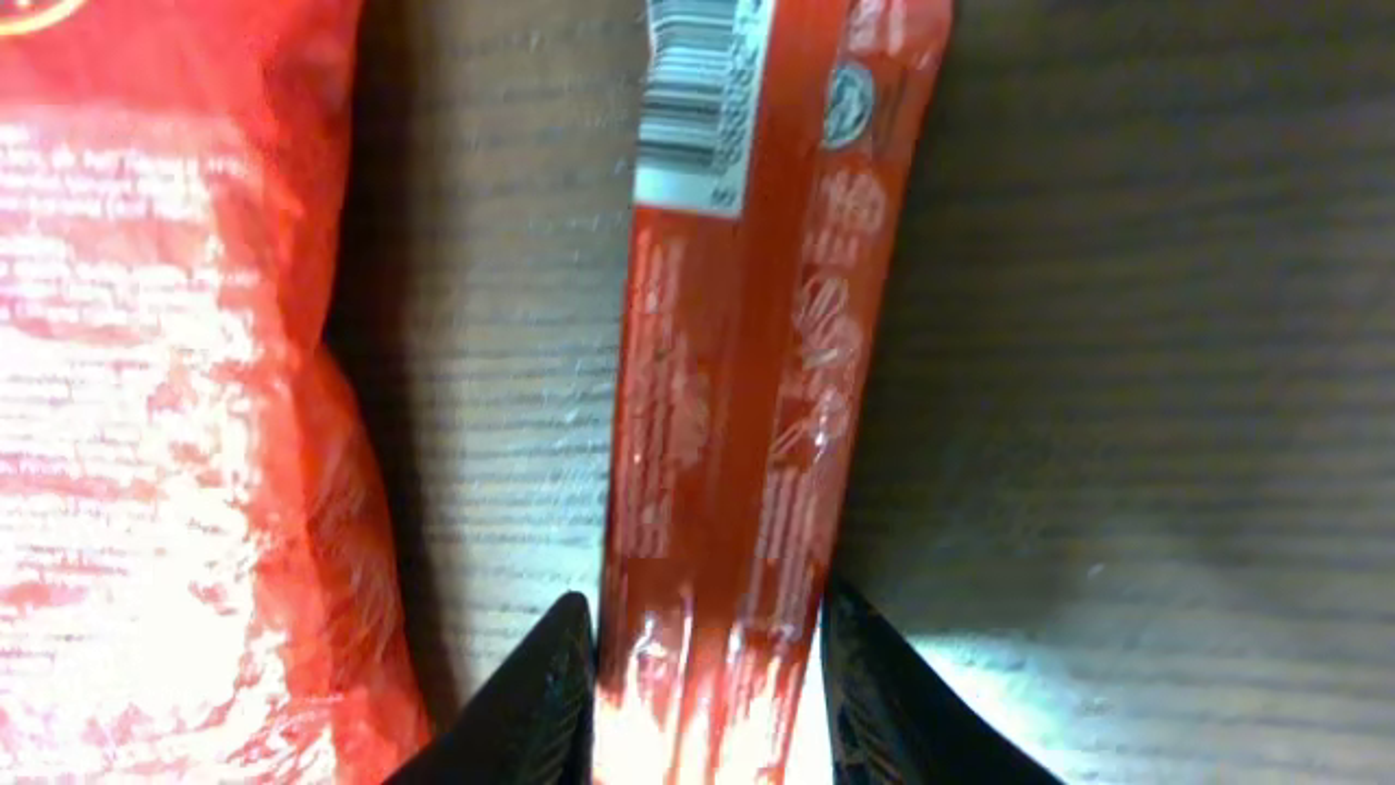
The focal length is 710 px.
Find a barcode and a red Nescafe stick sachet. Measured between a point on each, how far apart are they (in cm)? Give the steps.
Barcode: pixel (709, 33), depth ≈ 6.8 cm
Red Nescafe stick sachet: pixel (792, 79), depth ≈ 6.9 cm
Gap in the image plane ≈ 0.9 cm
Depth gap = 6.9 - 6.8 = 0.1 cm
Straight-line distance = sqrt(gap in the image plane^2 + depth gap^2) = sqrt(0.9^2 + 0.1^2) = 0.9 cm
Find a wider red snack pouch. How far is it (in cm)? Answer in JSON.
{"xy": [205, 666], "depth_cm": 8.2}
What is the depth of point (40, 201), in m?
0.066
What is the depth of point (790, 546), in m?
0.082
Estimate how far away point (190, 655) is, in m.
0.081
